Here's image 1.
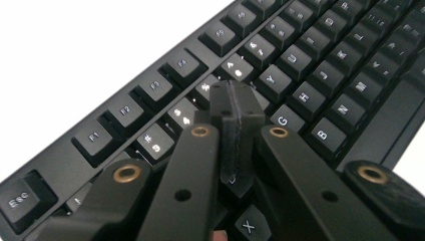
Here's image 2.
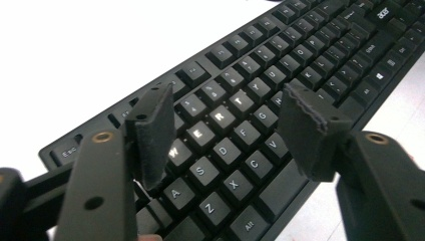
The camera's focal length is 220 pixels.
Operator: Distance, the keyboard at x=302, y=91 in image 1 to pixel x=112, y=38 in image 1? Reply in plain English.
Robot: The keyboard at x=302, y=91 in image 1 and pixel x=112, y=38 in image 1 sit about 124 millimeters from each other.
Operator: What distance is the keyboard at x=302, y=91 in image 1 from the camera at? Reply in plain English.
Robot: The depth at the keyboard at x=302, y=91 in image 1 is 113 millimeters.
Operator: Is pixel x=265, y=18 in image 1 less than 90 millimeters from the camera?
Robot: No
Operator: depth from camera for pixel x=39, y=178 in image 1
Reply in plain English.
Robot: Pixel x=39, y=178 in image 1 lies at roughly 96 millimeters from the camera.
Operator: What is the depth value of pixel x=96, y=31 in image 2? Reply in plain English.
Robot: Measured from the camera, pixel x=96, y=31 in image 2 is 195 millimeters away.
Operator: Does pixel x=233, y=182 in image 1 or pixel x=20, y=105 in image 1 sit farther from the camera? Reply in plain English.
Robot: Of pixel x=233, y=182 in image 1 and pixel x=20, y=105 in image 1, the more remote from the camera is pixel x=20, y=105 in image 1.
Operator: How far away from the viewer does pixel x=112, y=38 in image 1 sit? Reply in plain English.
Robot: The range from the camera to pixel x=112, y=38 in image 1 is 145 millimeters.
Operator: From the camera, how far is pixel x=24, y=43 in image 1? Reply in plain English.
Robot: From the lens, pixel x=24, y=43 in image 1 is about 140 millimeters away.
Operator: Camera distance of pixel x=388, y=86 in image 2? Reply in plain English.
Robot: Along the camera's viewing axis, pixel x=388, y=86 in image 2 is 181 millimeters out.
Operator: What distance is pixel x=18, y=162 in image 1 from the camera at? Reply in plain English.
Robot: The photo places pixel x=18, y=162 in image 1 at a depth of 113 millimeters.
